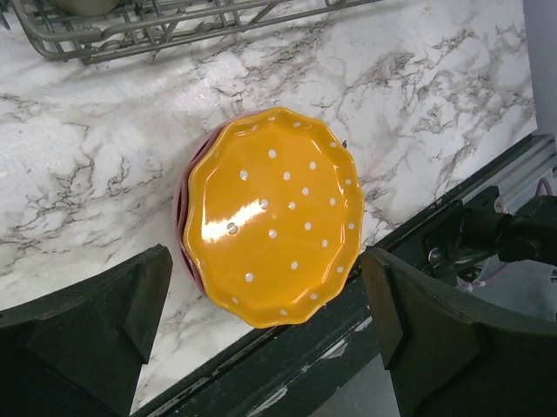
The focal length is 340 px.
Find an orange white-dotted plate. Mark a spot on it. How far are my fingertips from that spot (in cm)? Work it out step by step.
Where the fingertips would meet: at (266, 256), depth: about 14.9 cm
Orange white-dotted plate: at (273, 229), depth: about 31.6 cm
Ahead = object depth - fingertip depth = 31.6 - 14.9 = 16.7 cm
Right of the fingertips: about -0.1 cm
Down from the fingertips: about -0.3 cm
Distance = sqrt(ahead^2 + right^2 + down^2) = sqrt(16.7^2 + (-0.1)^2 + (-0.3)^2) = 16.7 cm
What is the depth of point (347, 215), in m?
0.365
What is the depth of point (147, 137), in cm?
30.0
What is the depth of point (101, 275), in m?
0.106
